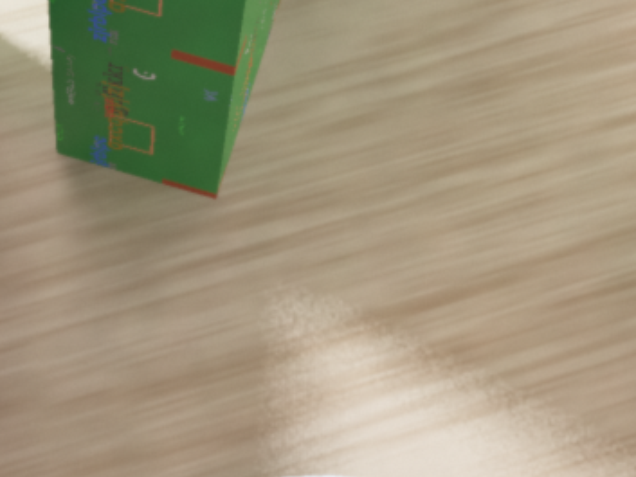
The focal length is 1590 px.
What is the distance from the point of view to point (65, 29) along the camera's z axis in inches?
17.18

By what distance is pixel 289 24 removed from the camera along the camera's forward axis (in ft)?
1.760

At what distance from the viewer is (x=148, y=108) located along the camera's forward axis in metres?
0.464

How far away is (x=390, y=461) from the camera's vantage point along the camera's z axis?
0.477 meters

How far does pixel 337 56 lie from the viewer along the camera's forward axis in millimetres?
534
